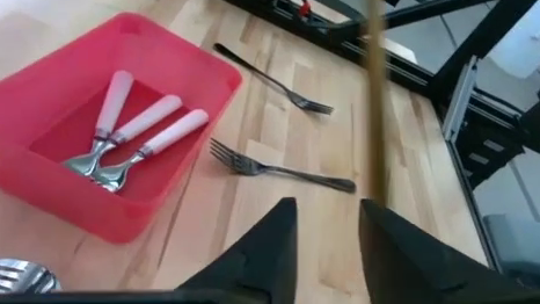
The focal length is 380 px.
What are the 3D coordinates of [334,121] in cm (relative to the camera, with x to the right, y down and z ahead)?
(8.7, -4.1, 49.9)

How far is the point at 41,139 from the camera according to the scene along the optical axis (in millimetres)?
308

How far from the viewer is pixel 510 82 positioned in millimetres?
3679

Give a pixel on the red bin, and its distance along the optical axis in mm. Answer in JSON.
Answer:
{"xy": [37, 187], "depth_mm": 251}

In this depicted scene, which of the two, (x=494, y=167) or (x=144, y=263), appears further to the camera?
(x=494, y=167)

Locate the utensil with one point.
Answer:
(372, 110)

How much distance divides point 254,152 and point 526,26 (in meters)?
4.303

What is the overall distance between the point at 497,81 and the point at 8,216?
415.0 centimetres

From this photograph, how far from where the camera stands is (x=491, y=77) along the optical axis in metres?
3.561

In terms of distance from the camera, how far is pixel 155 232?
296mm

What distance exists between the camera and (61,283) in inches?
9.77

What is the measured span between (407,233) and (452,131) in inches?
23.50

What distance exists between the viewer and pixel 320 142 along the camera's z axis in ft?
1.495

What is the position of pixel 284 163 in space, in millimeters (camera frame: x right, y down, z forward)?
(16, 12, 406)

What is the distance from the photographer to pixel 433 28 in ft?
11.561

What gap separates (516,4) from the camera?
1.758ft

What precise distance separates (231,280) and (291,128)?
39.3 centimetres

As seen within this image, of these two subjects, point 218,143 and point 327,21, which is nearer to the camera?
point 218,143

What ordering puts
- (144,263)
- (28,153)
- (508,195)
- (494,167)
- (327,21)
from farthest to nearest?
(508,195) > (494,167) > (327,21) > (144,263) > (28,153)
